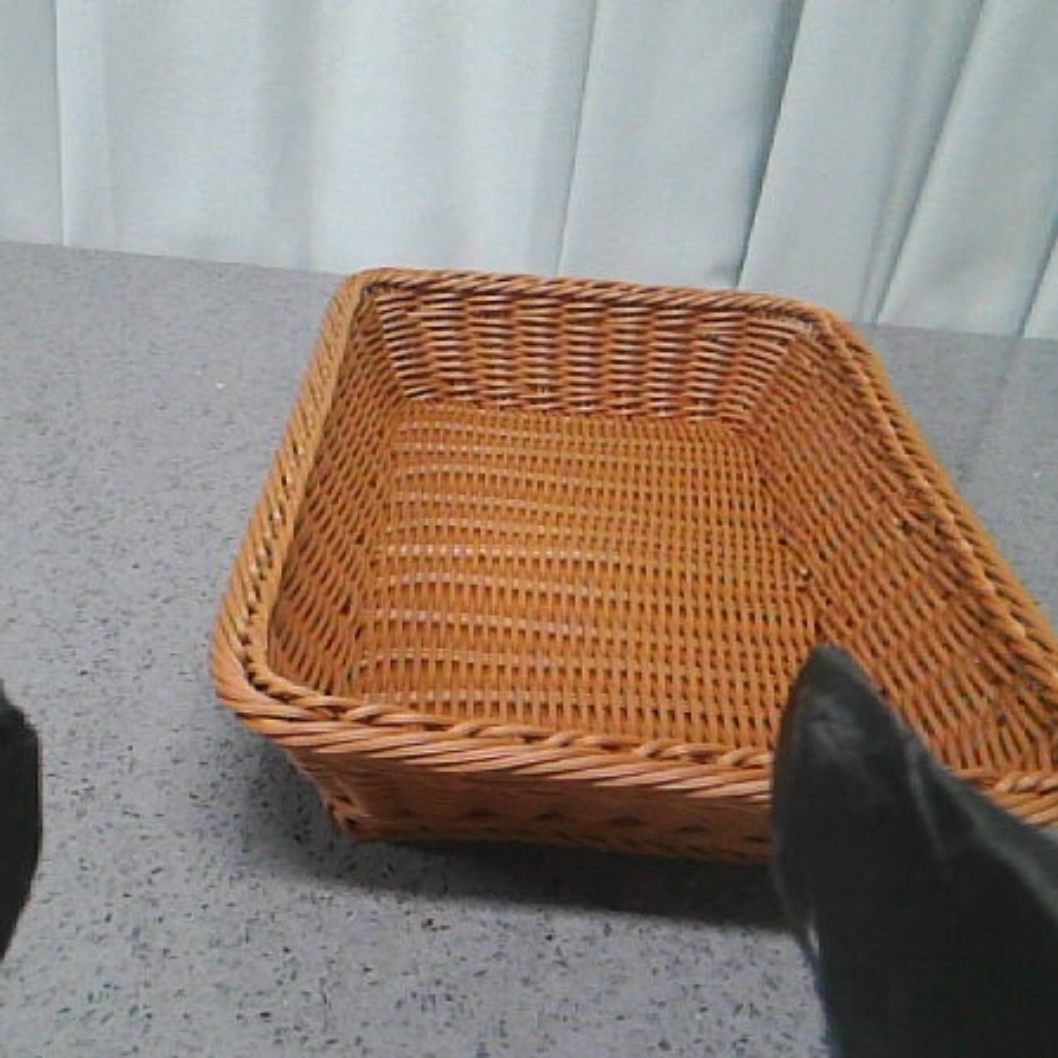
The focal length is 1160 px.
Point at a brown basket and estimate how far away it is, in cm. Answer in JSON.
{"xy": [626, 592], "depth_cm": 44.6}
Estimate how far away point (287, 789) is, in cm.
35.6
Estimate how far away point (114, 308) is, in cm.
66.7
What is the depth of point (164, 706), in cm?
38.2
